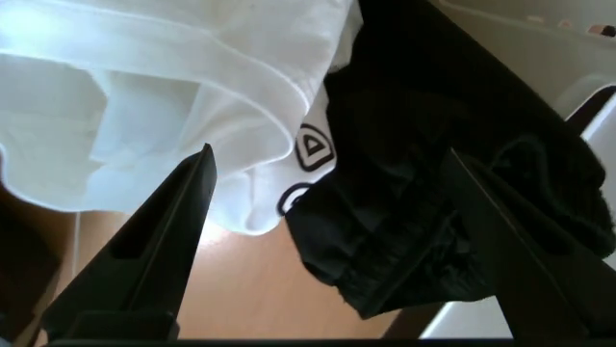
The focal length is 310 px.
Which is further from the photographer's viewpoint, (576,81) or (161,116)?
(576,81)

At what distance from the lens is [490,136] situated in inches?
8.64

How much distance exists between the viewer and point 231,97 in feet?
0.518

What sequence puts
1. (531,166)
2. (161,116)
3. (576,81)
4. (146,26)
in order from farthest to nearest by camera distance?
(576,81), (531,166), (161,116), (146,26)

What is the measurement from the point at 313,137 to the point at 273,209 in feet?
0.184

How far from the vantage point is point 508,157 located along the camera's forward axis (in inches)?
8.80

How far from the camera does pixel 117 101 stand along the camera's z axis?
0.164m

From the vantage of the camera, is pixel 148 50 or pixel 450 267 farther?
pixel 450 267

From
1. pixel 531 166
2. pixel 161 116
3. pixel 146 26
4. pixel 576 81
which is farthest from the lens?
pixel 576 81

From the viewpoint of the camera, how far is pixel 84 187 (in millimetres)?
218

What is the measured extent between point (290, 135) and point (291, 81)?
2.9 centimetres

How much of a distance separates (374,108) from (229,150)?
15.1 cm

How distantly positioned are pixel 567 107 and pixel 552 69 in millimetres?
44

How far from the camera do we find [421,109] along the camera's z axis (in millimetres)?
253

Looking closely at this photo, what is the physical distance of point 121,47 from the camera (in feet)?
0.447

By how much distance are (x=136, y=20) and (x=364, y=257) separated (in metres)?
0.209

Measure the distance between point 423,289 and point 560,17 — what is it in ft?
0.995

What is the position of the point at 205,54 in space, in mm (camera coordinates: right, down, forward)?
(-49, -58, 150)

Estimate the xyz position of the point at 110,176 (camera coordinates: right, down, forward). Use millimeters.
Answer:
(-128, 2, 201)

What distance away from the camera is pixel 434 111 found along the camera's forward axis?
9.76 inches

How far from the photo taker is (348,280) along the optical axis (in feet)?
0.841

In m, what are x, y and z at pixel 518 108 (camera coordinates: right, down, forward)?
(0.159, -0.050, 0.236)
